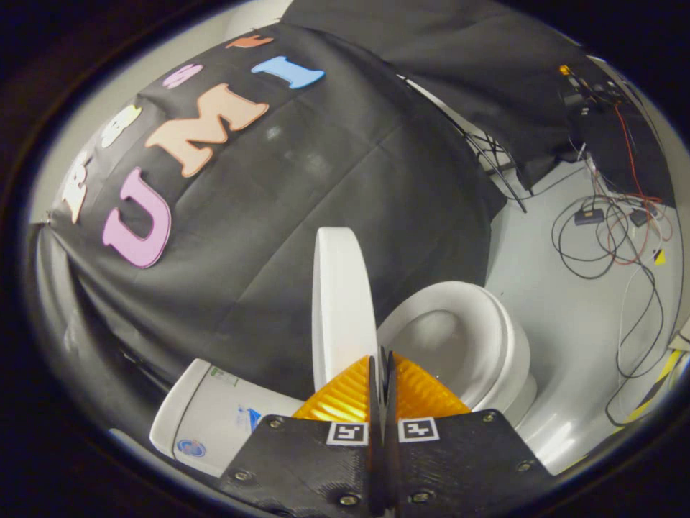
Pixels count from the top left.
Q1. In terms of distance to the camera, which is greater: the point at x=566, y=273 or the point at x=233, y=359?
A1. The point at x=233, y=359.

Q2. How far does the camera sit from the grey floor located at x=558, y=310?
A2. 0.47 m.

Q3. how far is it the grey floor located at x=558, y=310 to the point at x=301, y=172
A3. 0.92 m.

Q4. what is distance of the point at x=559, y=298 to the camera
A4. 0.49 m.

